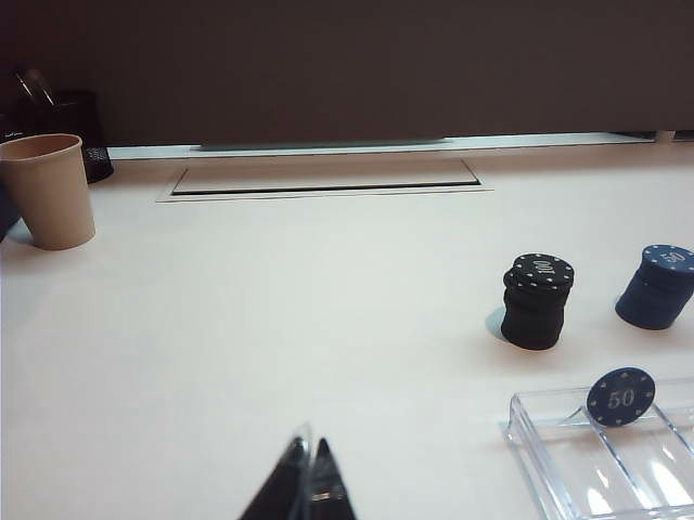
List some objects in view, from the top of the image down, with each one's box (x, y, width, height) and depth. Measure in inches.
1. black pen holder: [17, 90, 97, 93]; 22.6 in
2. brown paper cup: [0, 134, 95, 116]; 16.7 in
3. blue poker chip: [642, 244, 52, 34]; 13.3 in
4. blue poker chip stack: [616, 245, 78, 84]; 13.2 in
5. black poker chip stack: [501, 253, 74, 97]; 12.4 in
6. blue poker chip: [586, 367, 69, 60]; 10.6 in
7. clear plastic tray: [506, 378, 188, 142]; 10.2 in

